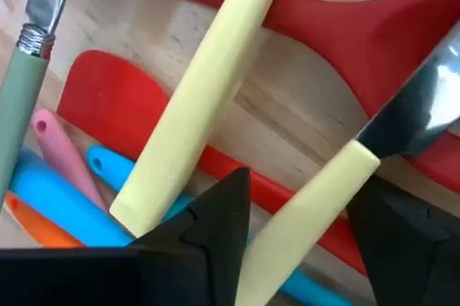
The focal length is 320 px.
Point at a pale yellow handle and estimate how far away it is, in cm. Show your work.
Position in the image: (277, 251)
Edge pixels: (280, 209), (317, 240)
Size in pixels = √((317 - 280)² + (240 - 209)²) = 48 px
Real size ≈ 1.3 cm
Depth = focal length × real size / size in pixels = 320 × 1.3 / 48 = 8.7 cm
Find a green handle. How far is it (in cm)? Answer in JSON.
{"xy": [24, 77], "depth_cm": 11.8}
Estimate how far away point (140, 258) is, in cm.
3.5
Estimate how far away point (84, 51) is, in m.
0.144
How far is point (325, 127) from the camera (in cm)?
11.0
